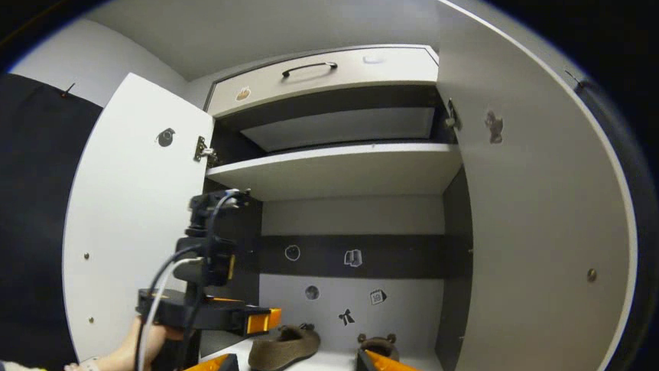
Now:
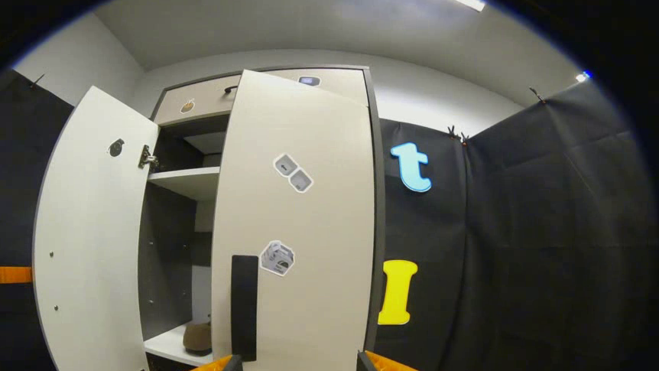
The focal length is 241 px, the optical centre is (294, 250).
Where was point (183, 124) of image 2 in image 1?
[240, 113]
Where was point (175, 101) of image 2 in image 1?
[228, 91]
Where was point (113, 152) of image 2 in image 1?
[162, 142]
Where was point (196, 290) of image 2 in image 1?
[263, 301]
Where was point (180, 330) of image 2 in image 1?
[245, 346]
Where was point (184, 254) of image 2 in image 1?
[251, 261]
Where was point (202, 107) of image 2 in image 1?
[260, 93]
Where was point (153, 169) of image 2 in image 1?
[211, 163]
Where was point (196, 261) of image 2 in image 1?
[264, 269]
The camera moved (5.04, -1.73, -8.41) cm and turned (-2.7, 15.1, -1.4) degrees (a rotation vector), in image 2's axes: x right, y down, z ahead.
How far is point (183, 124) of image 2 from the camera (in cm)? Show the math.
Match in image 1: (240, 113)
Lens distortion: too large to triangulate
Depth by eye ~ 46.8 cm
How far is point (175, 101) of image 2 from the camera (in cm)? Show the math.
Match in image 1: (228, 91)
Lens distortion: too large to triangulate
Depth by eye ~ 44.9 cm
